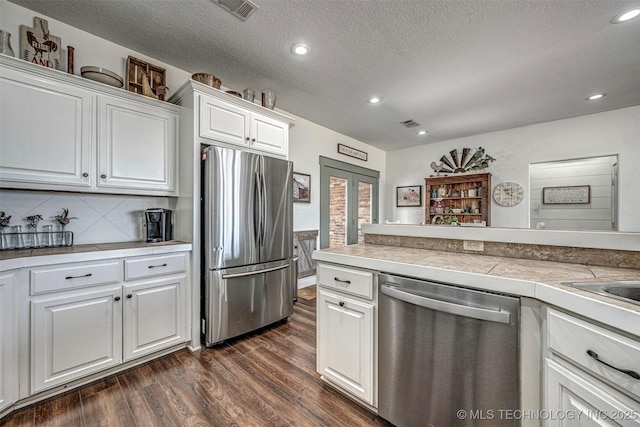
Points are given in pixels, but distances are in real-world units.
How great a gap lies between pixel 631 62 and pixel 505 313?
338 centimetres

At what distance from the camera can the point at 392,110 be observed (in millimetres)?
3695

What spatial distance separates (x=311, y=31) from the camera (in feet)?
6.79

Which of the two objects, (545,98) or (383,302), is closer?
(383,302)

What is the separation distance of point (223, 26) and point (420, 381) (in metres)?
2.78

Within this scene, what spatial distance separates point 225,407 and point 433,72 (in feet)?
11.4

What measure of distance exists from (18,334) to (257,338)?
1.60m

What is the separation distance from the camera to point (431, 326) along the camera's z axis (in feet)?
4.01

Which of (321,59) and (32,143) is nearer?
(32,143)

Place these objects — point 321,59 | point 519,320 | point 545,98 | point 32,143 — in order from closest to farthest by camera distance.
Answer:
point 519,320
point 32,143
point 321,59
point 545,98

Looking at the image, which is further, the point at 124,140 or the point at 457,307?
the point at 124,140

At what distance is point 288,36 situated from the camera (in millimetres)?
2129

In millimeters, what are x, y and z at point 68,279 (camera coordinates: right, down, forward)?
(-1689, 443, 1678)

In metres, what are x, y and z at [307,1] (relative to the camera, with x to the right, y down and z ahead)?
(-0.09, -1.51, 1.78)

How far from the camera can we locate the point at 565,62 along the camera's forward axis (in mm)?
2490

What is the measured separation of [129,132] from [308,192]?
8.16 ft

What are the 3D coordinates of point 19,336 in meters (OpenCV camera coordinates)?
(-1.82, 0.74, 1.51)

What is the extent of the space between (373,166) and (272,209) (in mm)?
3779

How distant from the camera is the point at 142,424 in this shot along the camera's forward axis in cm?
144

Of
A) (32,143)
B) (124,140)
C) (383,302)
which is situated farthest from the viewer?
(124,140)

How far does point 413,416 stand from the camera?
50.8 inches

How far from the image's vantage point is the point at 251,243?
7.98ft

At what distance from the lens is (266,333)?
2.54 metres
